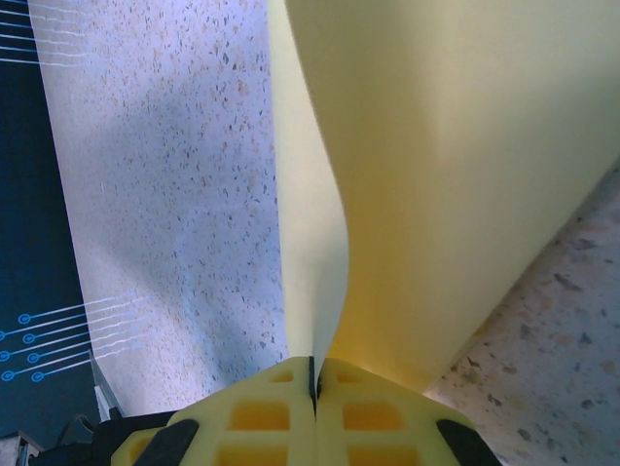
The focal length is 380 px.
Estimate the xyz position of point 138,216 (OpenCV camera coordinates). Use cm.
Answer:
(-12.6, -1.2, 28.0)

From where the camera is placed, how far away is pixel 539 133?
63 millimetres

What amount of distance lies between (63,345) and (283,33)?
77.5cm

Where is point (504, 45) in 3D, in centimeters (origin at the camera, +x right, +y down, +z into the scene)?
(3.3, -3.2, 6.4)

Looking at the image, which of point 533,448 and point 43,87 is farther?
point 43,87

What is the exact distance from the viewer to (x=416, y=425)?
6.2cm

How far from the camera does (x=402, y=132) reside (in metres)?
0.08

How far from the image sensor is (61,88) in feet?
1.54

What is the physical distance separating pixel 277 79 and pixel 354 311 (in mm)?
74

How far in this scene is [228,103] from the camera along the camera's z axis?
0.15m

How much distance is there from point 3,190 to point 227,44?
67.6cm

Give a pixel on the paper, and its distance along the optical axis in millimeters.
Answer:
(466, 144), 72 millimeters

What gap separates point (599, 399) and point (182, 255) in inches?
7.73

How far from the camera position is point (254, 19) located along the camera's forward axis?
0.12m

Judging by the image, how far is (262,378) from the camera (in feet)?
0.26

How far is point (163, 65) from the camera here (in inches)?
7.69

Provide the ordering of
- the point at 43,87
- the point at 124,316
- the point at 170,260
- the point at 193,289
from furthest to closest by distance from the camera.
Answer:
the point at 43,87 → the point at 124,316 → the point at 170,260 → the point at 193,289

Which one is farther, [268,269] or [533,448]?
[268,269]
